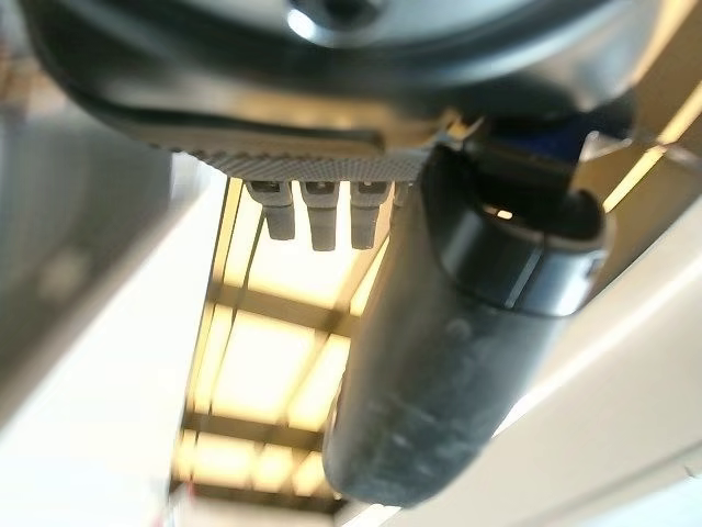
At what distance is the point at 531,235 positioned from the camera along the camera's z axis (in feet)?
0.16

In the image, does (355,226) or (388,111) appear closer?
(388,111)

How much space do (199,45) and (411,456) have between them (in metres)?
0.08

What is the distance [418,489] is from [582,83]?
8.7 centimetres

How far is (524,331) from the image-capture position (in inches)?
2.17

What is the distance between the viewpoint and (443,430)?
0.07 metres

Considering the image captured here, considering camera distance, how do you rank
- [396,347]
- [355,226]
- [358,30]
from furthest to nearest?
[355,226] → [396,347] → [358,30]

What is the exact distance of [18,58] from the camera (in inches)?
7.94

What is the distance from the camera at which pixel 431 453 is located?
7.2 cm

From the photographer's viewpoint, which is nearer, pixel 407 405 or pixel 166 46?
pixel 166 46

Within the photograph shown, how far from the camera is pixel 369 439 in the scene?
76 mm

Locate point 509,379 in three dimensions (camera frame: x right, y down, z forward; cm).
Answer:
(2.6, 1.9, 6.1)

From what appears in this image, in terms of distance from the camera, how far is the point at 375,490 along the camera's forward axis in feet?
0.27

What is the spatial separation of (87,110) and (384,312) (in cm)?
5.9

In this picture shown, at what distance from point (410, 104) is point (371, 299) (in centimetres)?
3.9

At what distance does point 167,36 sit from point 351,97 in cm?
2.4

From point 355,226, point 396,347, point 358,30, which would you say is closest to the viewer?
point 358,30

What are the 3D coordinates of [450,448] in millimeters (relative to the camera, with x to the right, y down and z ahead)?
(18, 37, 71)

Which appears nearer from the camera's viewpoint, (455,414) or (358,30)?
(358,30)

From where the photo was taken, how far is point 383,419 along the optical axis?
7.2 centimetres

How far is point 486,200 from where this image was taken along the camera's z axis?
0.05m

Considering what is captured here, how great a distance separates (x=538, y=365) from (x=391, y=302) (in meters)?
0.03

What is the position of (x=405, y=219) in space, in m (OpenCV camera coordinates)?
(0.007, -0.010, 0.061)
